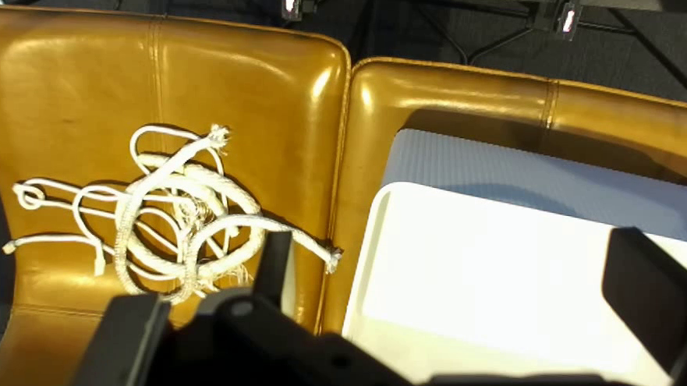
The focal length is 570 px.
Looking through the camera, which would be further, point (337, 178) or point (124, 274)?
point (124, 274)

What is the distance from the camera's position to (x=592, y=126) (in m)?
0.648

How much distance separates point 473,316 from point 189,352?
25.64 inches

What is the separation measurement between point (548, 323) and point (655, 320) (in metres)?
0.609

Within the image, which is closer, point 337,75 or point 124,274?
point 337,75

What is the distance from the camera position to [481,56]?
1.247 metres

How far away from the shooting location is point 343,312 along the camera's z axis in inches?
29.61

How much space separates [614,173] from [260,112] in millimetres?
401

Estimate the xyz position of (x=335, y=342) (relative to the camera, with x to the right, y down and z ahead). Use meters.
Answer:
(-0.001, 0.026, 0.100)

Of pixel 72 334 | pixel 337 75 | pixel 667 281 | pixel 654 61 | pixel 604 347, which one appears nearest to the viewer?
pixel 667 281

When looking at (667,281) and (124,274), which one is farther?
(124,274)

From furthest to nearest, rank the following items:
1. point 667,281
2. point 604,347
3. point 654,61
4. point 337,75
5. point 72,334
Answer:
point 654,61 → point 72,334 → point 604,347 → point 337,75 → point 667,281

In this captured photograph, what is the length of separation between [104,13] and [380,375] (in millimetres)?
678

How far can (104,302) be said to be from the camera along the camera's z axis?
78.7 centimetres

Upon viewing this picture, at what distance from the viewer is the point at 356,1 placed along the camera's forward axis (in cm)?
123.4

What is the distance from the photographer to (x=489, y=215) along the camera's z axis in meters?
0.666

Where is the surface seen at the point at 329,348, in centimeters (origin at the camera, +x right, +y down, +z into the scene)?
(-0.2, 2.7, 9.8)

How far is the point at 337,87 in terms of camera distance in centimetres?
63.1

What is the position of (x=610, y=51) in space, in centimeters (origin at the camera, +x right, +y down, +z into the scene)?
(56.7, -30.1, 120.7)

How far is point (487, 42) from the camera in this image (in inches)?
48.64

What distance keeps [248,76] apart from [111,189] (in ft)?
0.782

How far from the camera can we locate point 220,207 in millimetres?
713

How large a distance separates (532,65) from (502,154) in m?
0.707
